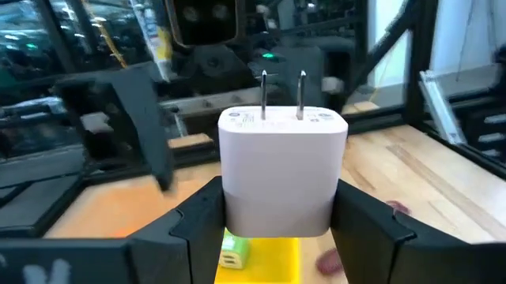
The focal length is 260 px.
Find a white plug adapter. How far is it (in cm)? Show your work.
Pixel: (282, 170)
Opposite edges: (220, 160), (342, 155)
Span in pixels = √((342 − 220)² + (160 − 155)²) = 122 px
Real span ≈ 3.7 cm
Depth = focal length × real span ÷ span in pixels = 260 × 3.7 ÷ 122 = 7.9 cm
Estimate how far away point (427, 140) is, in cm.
48.4
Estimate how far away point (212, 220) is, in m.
0.068
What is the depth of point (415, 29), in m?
0.461
